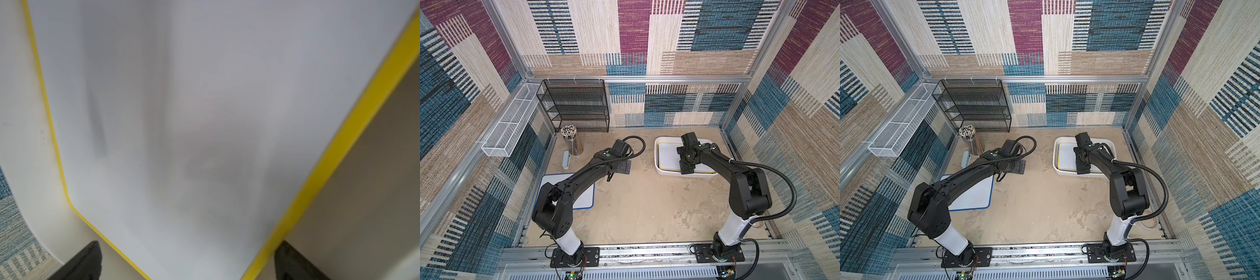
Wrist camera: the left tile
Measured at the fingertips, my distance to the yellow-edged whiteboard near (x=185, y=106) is 73mm.
